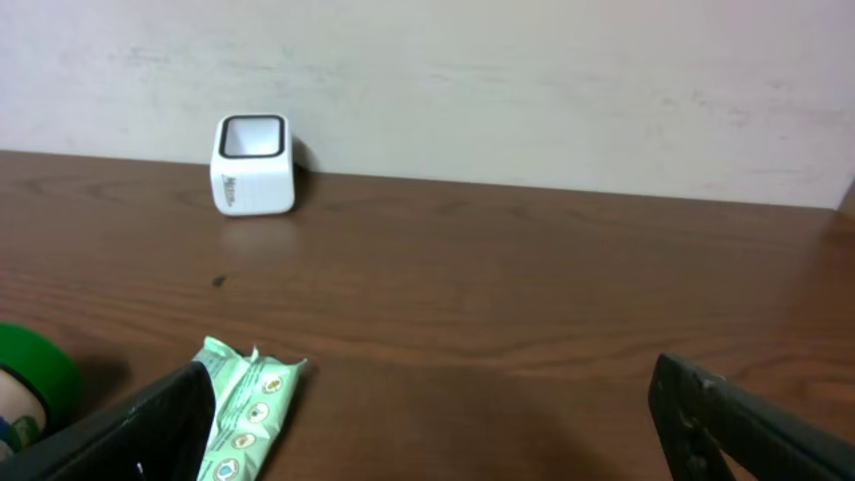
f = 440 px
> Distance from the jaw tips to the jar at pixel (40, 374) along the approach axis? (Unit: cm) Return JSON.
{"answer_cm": 11.2}
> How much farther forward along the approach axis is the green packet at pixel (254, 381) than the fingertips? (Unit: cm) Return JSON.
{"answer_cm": 13.4}
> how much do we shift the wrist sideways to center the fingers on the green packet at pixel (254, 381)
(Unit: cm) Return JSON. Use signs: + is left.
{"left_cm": 10.6}
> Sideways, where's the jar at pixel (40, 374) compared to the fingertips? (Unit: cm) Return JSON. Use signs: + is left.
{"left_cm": 21.3}
